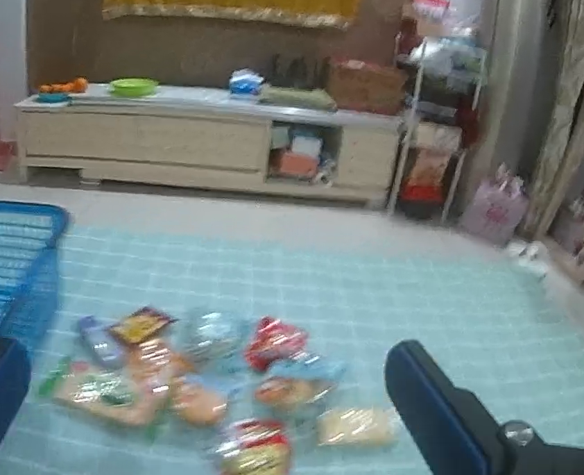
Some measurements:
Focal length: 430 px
> Depth reading at the spot at <119, 194>?
Options: 2.81 m | 0.58 m | 1.66 m | 0.98 m
1.66 m
> At what distance from the camera does the spot at <526, 167> appear?
Options: 3.82 m | 1.85 m | 0.89 m | 7.90 m
1.85 m
> how far away is the spot at <119, 194> from the spot at <198, 428>
Options: 6.75 m | 1.47 m | 3.15 m
1.47 m
> The spot at <211, 48> is how far from the camera?
Options: 0.40 m | 1.78 m | 0.19 m | 0.85 m
1.78 m
> I want the one farther from the camera, the spot at <198, 428> or the spot at <540, 35>.
Options: the spot at <540, 35> | the spot at <198, 428>
the spot at <540, 35>
